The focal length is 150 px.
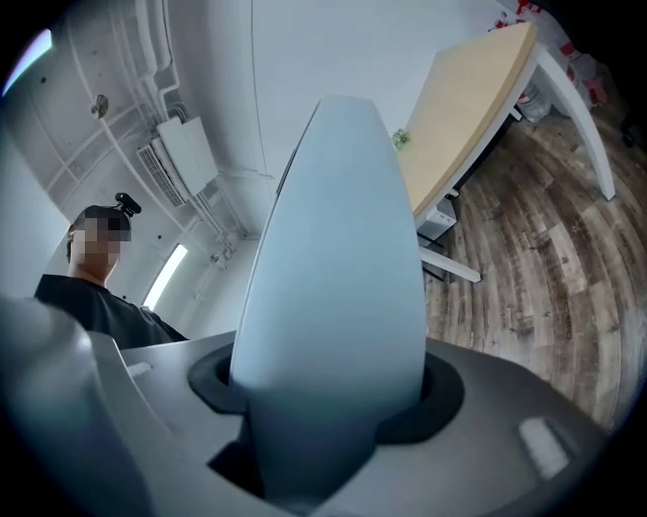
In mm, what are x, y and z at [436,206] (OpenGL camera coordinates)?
(1121, 488, -1280)

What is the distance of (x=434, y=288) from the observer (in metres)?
1.32

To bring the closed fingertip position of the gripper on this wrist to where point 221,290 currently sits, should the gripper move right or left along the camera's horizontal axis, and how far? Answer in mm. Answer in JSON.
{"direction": "left", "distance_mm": 2241}

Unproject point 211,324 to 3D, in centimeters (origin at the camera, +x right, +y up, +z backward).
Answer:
(-230.9, -143.6, -260.3)

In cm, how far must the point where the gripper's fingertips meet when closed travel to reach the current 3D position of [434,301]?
161.4

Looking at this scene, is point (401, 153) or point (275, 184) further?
point (275, 184)

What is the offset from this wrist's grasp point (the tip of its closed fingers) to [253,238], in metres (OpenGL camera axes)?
(-1.778, 0.480, -3.587)

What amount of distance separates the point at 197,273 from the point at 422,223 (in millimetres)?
3951

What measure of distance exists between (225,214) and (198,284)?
160.4cm

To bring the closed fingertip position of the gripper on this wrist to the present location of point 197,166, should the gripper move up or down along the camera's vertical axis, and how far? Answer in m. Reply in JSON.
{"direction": "up", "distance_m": 1.237}

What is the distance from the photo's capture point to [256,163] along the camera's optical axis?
188.6cm

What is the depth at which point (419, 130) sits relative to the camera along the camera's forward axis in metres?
0.70

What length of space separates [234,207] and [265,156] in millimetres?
1654

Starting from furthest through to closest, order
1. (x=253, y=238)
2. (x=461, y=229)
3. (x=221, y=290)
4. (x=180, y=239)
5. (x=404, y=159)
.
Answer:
(x=253, y=238) > (x=221, y=290) > (x=180, y=239) > (x=461, y=229) > (x=404, y=159)

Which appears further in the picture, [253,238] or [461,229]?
[253,238]

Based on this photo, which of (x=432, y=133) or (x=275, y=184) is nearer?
(x=432, y=133)

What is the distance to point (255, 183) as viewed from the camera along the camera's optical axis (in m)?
2.21

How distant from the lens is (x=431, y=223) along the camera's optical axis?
55.14 inches

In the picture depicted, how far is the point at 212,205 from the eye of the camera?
242.6 centimetres

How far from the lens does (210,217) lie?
8.002 feet

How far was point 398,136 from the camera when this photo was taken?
0.91 m

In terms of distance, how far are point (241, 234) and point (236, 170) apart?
1.86 metres

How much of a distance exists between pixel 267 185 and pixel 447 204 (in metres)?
2.43

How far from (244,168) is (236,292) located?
2443mm

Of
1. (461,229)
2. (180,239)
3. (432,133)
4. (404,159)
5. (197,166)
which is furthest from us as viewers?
(180,239)

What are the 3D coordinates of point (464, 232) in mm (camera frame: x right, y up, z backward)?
(1326, 214, -1127)

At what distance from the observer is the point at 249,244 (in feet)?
11.84
